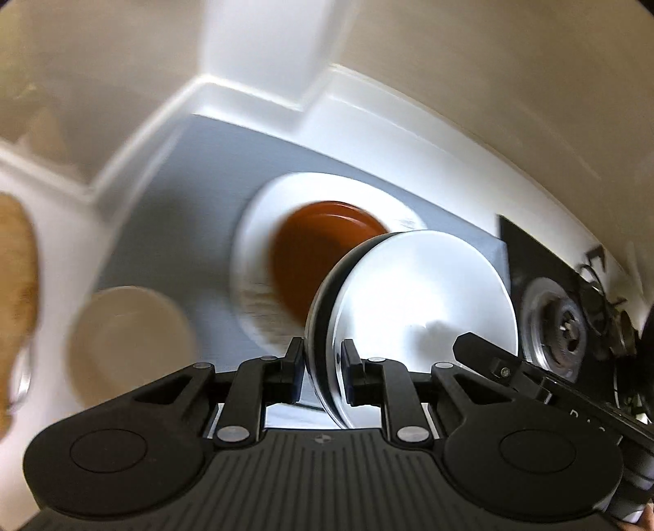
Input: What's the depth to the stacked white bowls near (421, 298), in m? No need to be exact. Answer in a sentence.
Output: The stacked white bowls near (421, 298) sits 0.17 metres from the camera.
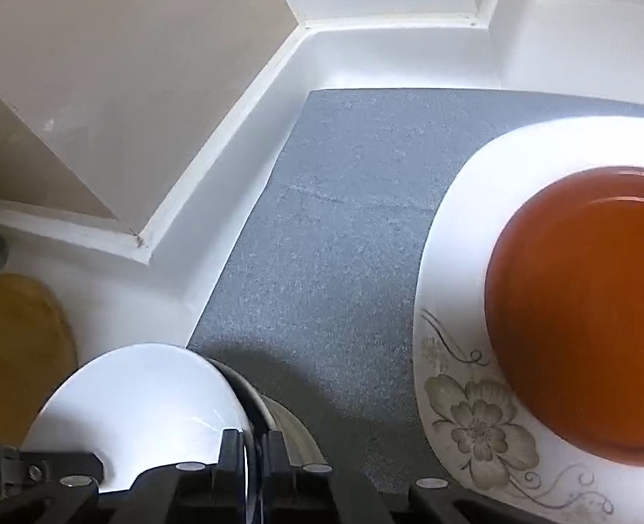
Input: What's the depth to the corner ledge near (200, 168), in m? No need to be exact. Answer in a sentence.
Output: The corner ledge near (200, 168) sits 0.33 metres from the camera.
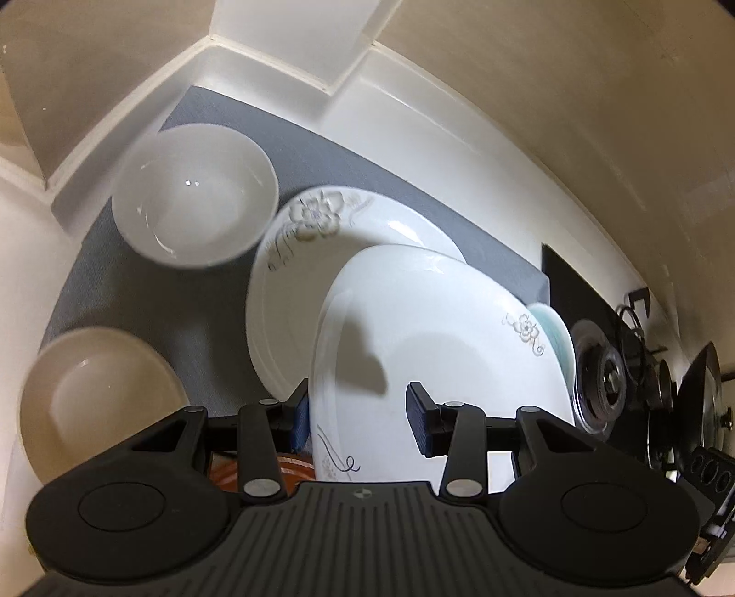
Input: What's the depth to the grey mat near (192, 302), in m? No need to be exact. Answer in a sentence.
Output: The grey mat near (192, 302) sits 0.23 metres from the camera.
